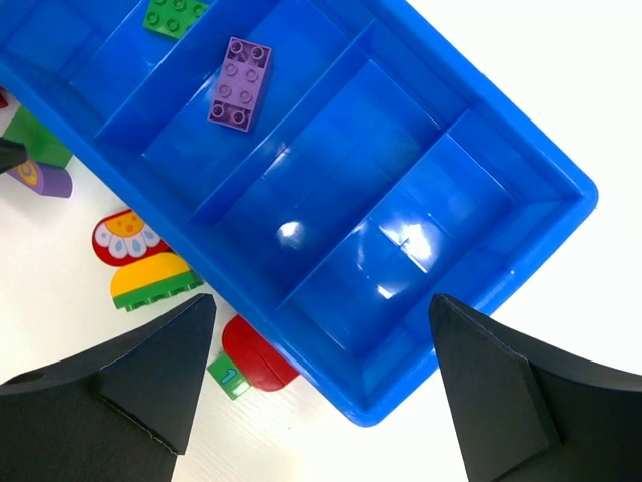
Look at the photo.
Q: Camera's view: is leftward or rightward the way to push the green lego at (224, 371) so it ends up touching the purple plastic brick at (47, 180)?
[A] leftward
[B] rightward
A: A
Q: Which side of the green lego at (224, 371) needs a block so the green brick at (25, 130) can't slide sideways into it, right or left, from the camera's view?
[A] left
[B] right
A: A
Q: After a vertical cut through the gripper's center, which piece, right or left, should I keep to hold on to the purple lego at (246, 64)?
[A] left
[B] right
A: A
Q: If the image were mistakenly rotated a full 360 degrees, which side of centre would the blue tray at (466, 210) land on, right or left?
[A] left
[B] right
A: B
Q: If a spotlight sweeping sideways lit the purple plastic brick at (47, 180) first and then the purple lego at (246, 64), which way was it moving, left or right?
[A] right
[B] left
A: A
